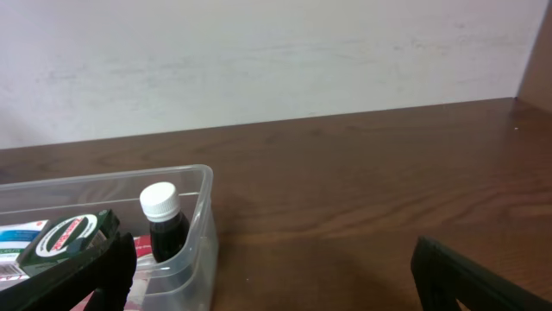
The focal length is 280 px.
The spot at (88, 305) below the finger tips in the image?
Yes.
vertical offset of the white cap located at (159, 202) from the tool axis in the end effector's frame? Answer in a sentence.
Shift 5.4 cm down.
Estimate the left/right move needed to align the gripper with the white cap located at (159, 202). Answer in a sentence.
My estimate is 9.0 cm to the left.
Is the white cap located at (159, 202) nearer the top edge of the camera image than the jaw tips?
Yes.
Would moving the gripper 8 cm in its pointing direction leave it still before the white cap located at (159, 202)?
yes
